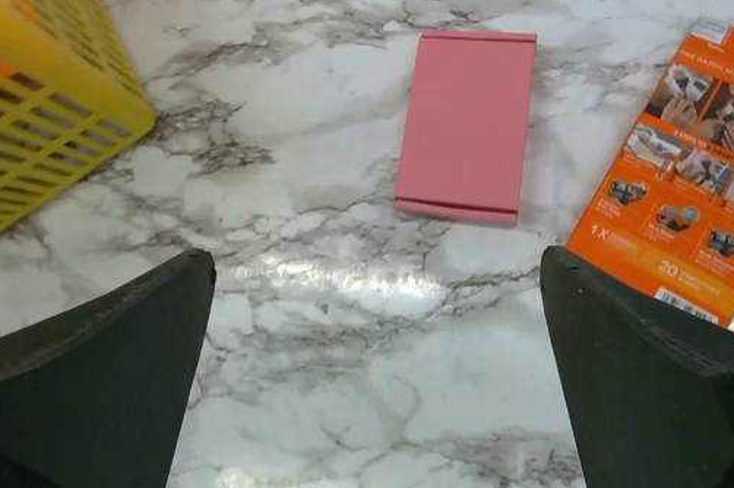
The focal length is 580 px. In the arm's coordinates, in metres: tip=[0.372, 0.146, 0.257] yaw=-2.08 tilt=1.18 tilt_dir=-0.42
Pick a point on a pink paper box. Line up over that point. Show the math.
Pink paper box: pixel (470, 98)
Spot straight below the gripper: (469, 322)
Error right in the picture: about 0.011 m
Error up in the picture: about 0.145 m
Picture right, in the arm's axes = (cos(yaw), sin(yaw)) = (cos(-2.08), sin(-2.08)) = (-0.487, -0.873)
Picture up, in the arm's axes = (-sin(yaw), cos(yaw)) = (0.873, -0.487)
Move = error right * picture right + error up * picture up = 0.011 * (-0.487, -0.873) + 0.145 * (0.873, -0.487) = (0.121, -0.080) m
Goal = tip + move = (0.372, 0.146) + (0.121, -0.080) = (0.493, 0.066) m
Length of the move = sqrt(0.121^2 + (-0.080)^2) = 0.145 m
Lined up already (within 0.02 m)? 0.145 >= 0.02, so no
